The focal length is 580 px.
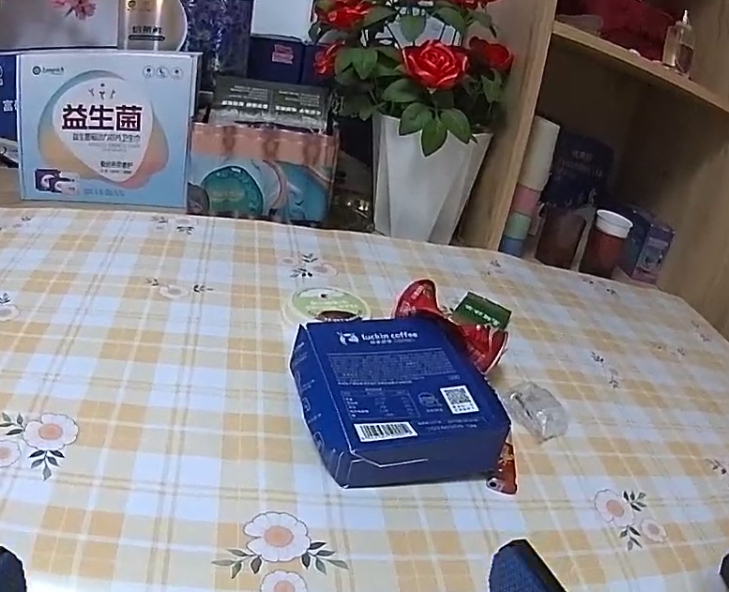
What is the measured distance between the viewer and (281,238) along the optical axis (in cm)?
72.5

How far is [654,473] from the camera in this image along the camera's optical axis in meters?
0.461

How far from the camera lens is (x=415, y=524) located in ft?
1.152

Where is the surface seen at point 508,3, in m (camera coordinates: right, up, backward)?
(0.238, 0.455, -0.799)

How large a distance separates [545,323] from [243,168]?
0.436m

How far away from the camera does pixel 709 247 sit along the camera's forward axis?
900 mm

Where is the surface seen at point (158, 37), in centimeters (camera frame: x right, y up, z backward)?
(-30.6, 42.6, -81.8)

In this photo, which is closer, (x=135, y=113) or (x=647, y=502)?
(x=647, y=502)

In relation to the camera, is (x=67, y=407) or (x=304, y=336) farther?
(x=304, y=336)

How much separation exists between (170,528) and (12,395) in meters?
0.174

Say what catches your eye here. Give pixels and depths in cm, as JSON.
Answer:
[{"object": "round pale lid", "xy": [328, 302], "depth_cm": 55.5}]

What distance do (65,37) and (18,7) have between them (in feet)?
0.409

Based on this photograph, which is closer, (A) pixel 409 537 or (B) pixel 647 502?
(A) pixel 409 537

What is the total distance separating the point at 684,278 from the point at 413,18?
2.190 feet

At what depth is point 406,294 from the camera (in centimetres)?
49.7

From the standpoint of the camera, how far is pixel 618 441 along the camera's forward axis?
491mm

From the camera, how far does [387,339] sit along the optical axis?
460 millimetres

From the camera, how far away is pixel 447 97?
2.442 ft
